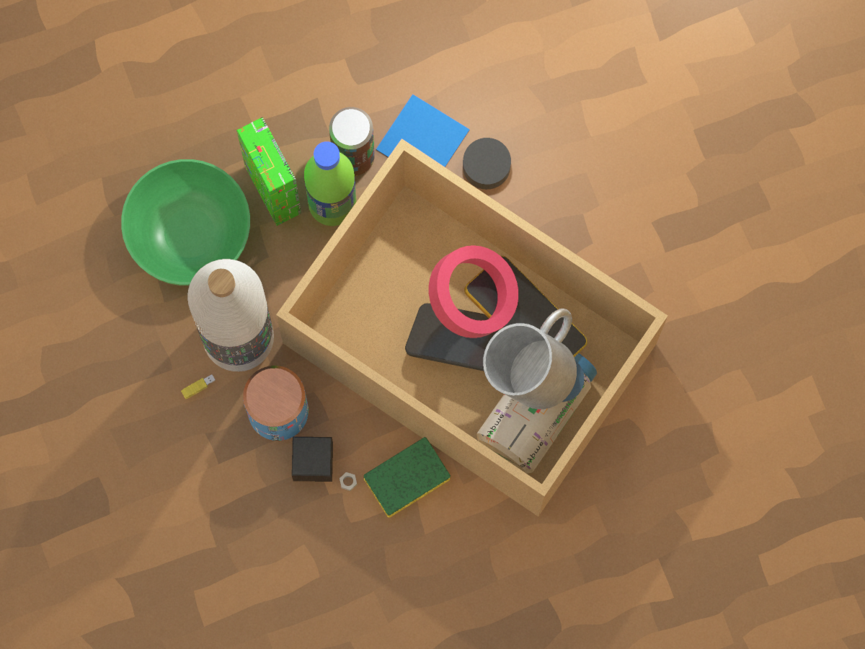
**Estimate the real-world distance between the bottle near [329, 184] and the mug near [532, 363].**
around 0.32 metres

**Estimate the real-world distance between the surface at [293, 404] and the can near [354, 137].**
around 0.33 metres

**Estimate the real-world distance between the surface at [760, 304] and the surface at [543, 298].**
around 0.29 metres

